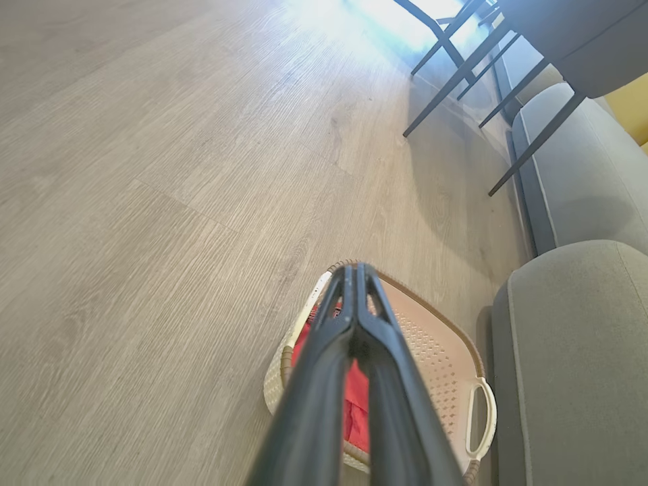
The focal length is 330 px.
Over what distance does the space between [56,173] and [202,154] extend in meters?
0.221

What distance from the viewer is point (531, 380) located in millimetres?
534

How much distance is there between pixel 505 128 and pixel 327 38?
3.280ft

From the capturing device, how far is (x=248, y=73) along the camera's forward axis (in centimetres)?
82.4

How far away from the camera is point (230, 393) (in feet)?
1.522

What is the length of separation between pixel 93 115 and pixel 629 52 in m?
1.170

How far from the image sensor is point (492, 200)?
109.5cm

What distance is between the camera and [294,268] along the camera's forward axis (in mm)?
614

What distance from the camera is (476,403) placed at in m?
0.479

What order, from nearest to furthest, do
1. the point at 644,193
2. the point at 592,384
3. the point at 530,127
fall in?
the point at 592,384
the point at 644,193
the point at 530,127

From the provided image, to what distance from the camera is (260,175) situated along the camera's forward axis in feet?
2.255

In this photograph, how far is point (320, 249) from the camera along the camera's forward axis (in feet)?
2.172

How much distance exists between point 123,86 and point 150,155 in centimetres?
17.0

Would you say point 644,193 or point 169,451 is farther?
point 644,193

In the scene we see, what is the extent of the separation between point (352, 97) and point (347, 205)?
43.8cm

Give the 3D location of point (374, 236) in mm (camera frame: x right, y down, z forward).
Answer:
(116, -16, 746)

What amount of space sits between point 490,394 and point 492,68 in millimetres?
2058

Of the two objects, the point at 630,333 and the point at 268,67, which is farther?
the point at 268,67

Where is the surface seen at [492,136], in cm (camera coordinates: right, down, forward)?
(75.7, -48.3, 138.8)

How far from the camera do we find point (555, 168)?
3.589 feet

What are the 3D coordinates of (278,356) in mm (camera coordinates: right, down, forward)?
(-54, 137, 411)

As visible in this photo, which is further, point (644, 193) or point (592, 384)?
point (644, 193)

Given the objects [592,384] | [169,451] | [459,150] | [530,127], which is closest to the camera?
[169,451]
